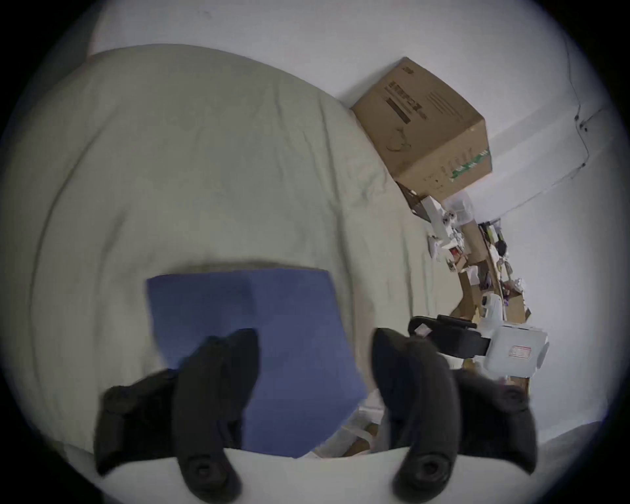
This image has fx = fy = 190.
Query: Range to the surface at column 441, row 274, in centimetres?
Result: 66.2 cm from the camera.
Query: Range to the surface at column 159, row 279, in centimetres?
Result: 13.9 cm from the camera.
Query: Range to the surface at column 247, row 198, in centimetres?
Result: 25.0 cm from the camera.
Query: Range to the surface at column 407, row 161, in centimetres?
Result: 67.2 cm from the camera.
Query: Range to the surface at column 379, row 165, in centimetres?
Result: 67.0 cm from the camera.
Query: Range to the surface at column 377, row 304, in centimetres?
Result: 33.1 cm from the camera.
